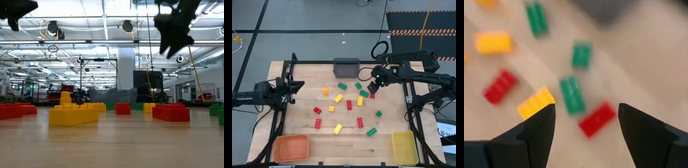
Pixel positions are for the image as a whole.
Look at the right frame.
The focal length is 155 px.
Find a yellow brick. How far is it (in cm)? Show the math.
Location: (536, 102)
Edge pixels: (519, 111), (551, 93)
Span in the image = sqrt((551 - 519)^2 + (111 - 93)^2) = 37 px
Actual span ≈ 6.3 cm
Distance = focal length * actual span / span in the image = 155 * 6.3 / 37 = 26.4 cm
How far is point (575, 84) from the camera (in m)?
0.258
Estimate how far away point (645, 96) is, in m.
0.259
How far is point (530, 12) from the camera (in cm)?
28.0
